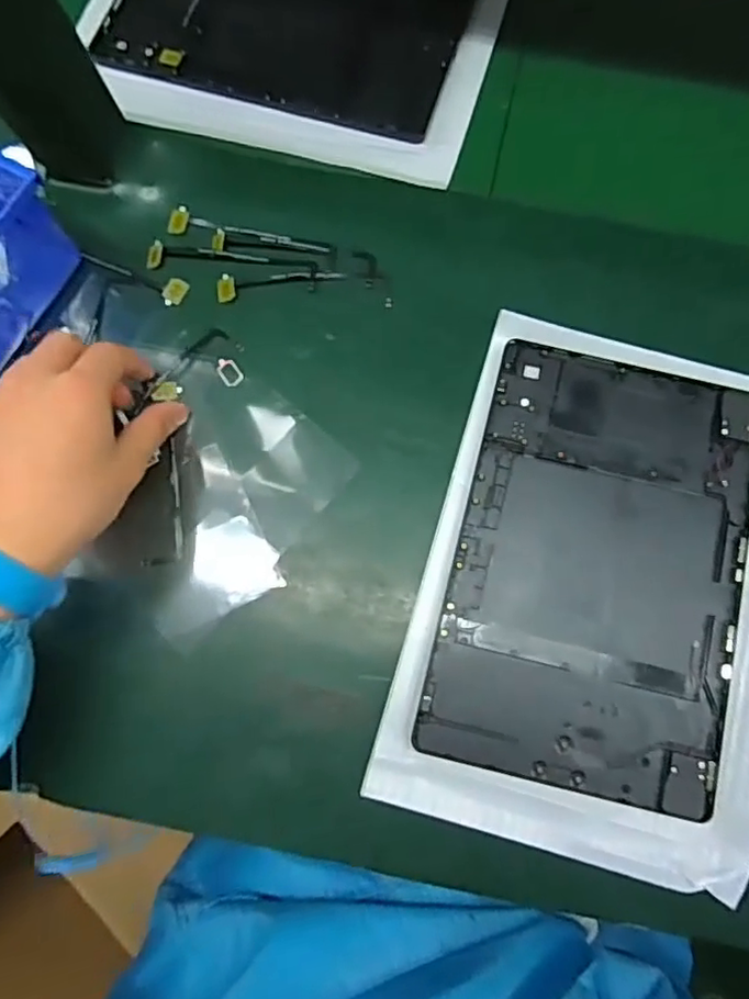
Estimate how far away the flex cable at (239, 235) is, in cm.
40.4
